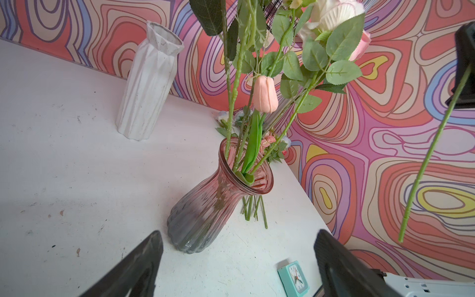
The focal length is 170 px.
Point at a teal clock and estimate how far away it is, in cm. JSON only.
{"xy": [296, 285], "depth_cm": 39.3}
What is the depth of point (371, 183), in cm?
65.8
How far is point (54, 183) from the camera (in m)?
0.272
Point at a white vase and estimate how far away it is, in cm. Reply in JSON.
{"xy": [152, 72], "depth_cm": 32.1}
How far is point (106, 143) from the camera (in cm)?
36.5
